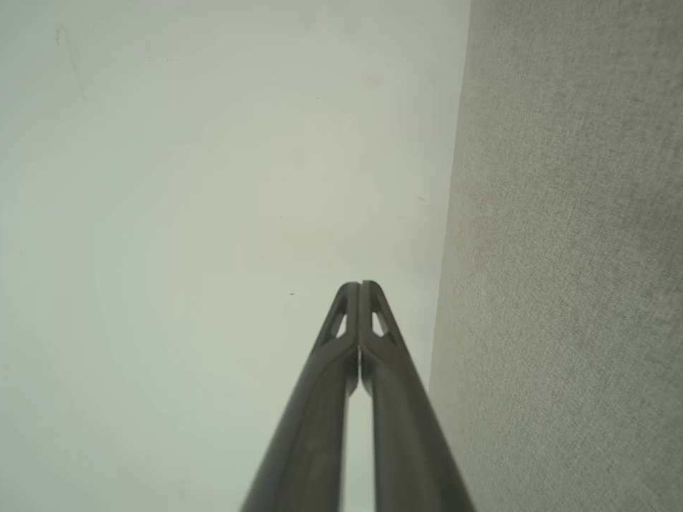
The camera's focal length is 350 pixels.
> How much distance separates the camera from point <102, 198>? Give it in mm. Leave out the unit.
508
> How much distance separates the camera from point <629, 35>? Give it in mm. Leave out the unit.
145
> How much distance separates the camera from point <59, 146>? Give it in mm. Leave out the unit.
487
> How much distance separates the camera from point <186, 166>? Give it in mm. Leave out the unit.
496
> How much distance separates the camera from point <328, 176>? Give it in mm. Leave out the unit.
505
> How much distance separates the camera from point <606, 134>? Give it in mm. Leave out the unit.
158
